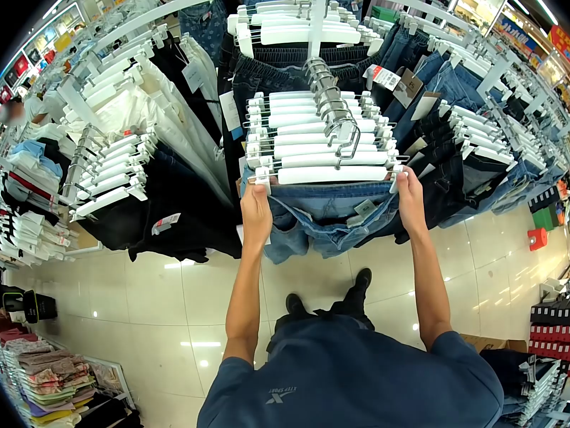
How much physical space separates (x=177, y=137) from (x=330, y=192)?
0.439m

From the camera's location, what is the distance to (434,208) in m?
0.730

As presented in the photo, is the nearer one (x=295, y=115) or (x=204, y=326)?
(x=295, y=115)

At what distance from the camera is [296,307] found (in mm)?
1314

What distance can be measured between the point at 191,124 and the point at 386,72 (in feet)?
1.933

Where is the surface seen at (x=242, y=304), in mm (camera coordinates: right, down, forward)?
(-84, 171, 390)

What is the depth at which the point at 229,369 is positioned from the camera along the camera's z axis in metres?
0.293

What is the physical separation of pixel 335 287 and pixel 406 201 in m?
1.183

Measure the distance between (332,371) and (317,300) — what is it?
118.8 centimetres

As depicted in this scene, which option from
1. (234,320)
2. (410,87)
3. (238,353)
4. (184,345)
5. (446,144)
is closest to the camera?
(238,353)

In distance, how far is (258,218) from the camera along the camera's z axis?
0.367m

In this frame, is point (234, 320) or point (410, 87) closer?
point (234, 320)

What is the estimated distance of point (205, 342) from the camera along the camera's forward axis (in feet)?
4.260

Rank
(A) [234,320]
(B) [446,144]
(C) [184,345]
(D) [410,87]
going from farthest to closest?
1. (C) [184,345]
2. (D) [410,87]
3. (B) [446,144]
4. (A) [234,320]

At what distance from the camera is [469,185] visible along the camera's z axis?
1.783ft

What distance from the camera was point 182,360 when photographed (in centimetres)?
124.9

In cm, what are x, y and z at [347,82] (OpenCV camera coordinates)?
(14.2, -31.6, 43.6)

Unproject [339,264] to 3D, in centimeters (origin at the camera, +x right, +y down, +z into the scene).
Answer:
(38.0, 34.8, 146.7)

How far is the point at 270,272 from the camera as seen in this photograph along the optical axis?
1517mm

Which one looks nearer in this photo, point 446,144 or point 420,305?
point 420,305

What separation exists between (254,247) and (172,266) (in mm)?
1479

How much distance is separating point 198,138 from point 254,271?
21.86 inches

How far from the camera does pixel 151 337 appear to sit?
4.198ft
